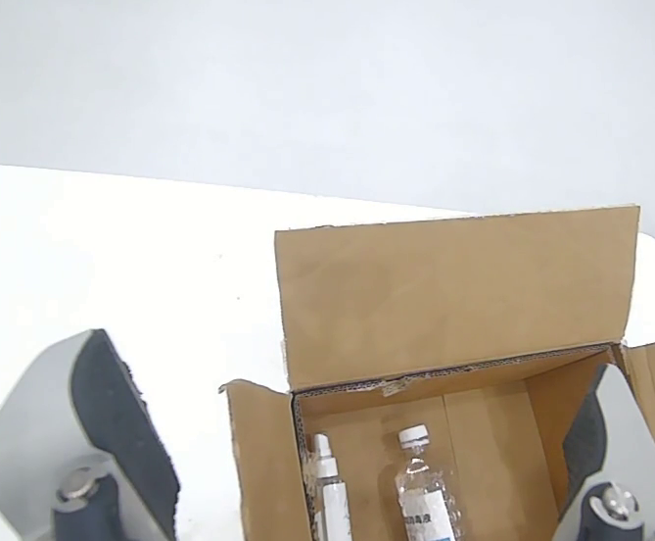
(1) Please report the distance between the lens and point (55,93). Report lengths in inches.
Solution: The depth is 52.5 in.
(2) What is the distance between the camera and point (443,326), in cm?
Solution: I'd estimate 35.9 cm.
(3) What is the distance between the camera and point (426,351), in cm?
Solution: I'd say 36.1 cm.
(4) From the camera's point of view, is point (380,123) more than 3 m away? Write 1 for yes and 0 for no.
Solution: 0
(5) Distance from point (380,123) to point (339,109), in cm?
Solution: Looks like 12.8 cm.
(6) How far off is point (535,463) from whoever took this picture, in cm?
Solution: About 50.0 cm from the camera.
